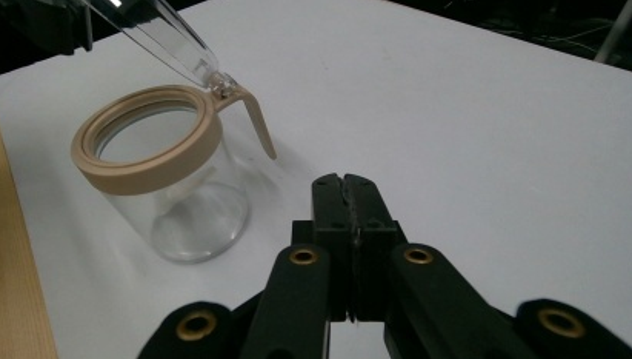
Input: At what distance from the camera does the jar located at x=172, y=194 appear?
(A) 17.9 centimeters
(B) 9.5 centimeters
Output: (A) 17.9 centimeters
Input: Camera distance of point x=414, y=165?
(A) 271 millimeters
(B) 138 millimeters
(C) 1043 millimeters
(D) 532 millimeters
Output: (A) 271 millimeters
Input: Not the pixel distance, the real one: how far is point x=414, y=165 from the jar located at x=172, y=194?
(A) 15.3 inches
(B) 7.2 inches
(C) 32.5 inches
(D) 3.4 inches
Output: (B) 7.2 inches
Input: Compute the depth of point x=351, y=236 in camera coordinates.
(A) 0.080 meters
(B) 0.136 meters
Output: (A) 0.080 meters
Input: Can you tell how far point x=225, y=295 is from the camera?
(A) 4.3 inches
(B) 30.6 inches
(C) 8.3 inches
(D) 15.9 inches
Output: (C) 8.3 inches
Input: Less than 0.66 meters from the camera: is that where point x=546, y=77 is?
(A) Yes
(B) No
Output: (A) Yes
